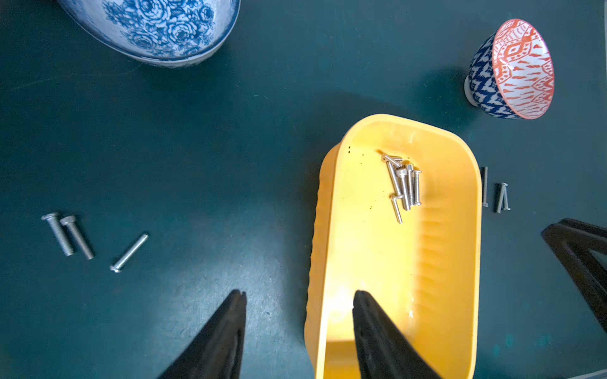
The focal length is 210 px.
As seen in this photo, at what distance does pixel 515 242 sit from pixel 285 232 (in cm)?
34.8

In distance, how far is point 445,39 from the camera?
0.290 m

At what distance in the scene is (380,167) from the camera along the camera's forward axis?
0.247 metres

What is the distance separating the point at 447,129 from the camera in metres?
0.283

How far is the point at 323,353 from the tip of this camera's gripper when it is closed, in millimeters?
86

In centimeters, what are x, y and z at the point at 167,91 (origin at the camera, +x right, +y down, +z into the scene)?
(-11.9, -7.7, 18.9)

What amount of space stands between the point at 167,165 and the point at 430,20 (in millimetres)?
361

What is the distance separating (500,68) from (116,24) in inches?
17.31

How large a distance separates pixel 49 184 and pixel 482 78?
0.433 metres

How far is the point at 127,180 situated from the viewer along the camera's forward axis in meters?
0.177

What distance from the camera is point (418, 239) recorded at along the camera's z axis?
0.256 metres

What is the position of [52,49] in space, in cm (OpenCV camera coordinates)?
(-19.6, -9.9, 16.7)

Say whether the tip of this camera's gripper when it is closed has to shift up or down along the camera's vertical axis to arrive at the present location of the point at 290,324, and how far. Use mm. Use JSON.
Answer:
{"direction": "down", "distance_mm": 80}

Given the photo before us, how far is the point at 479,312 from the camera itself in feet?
0.937

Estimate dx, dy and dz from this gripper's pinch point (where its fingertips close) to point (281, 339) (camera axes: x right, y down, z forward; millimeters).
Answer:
(-19, 92, 112)

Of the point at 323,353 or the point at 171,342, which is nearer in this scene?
the point at 323,353

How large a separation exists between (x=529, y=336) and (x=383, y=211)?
0.308 metres

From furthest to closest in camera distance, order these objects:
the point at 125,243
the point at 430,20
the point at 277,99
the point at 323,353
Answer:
1. the point at 430,20
2. the point at 277,99
3. the point at 125,243
4. the point at 323,353

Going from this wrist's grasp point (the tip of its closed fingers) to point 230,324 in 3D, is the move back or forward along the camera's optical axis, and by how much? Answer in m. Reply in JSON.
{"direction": "back", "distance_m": 0.018}

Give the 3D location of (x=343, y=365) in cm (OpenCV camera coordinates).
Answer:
(4.3, 17.3, 21.6)

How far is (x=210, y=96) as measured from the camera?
0.654ft

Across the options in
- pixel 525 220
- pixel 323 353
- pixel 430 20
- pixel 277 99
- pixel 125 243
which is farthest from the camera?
pixel 525 220

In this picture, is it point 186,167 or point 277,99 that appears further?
point 277,99

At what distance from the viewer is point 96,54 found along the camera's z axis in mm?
175

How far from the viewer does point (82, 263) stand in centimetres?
16.6

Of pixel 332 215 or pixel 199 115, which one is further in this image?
pixel 199 115

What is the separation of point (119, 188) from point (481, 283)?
0.430 metres
